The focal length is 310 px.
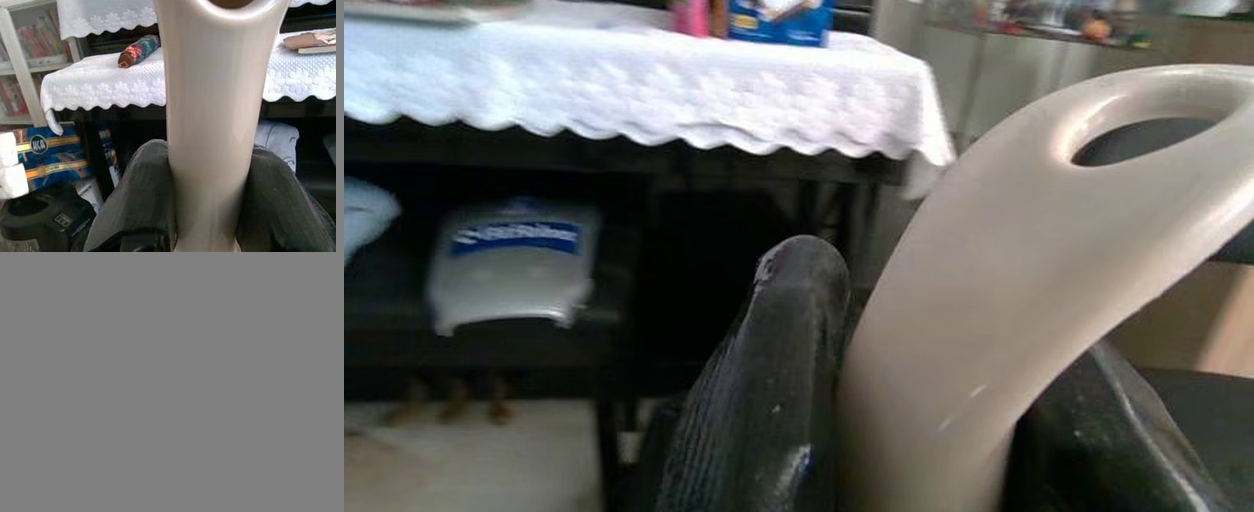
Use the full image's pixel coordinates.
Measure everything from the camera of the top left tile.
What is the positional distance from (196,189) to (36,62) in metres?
1.523

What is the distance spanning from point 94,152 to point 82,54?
1.393 feet

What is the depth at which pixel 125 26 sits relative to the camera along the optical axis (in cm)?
101.7

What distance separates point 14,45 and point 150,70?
0.883 meters

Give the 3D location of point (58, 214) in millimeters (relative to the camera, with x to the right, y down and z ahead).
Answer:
(-300, 243, 857)

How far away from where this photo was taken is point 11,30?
1.358 m

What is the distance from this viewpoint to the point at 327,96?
64.5 cm

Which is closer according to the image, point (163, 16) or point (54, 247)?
point (163, 16)

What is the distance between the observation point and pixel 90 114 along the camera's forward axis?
35.47 inches

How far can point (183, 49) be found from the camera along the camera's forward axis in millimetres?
61

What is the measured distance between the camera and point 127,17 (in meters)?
1.004

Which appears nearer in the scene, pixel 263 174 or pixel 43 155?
pixel 263 174

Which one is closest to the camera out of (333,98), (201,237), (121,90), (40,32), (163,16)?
(163,16)

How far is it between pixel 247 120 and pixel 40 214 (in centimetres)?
90.6

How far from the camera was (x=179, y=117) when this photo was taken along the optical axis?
0.224 feet

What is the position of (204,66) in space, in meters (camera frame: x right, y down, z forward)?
(0.007, -0.012, 0.060)

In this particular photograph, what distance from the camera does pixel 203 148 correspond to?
68mm

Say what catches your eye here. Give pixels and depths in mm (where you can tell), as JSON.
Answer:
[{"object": "broom handle", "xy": [211, 125], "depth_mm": 65}, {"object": "bookshelf", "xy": [2, 56]}]
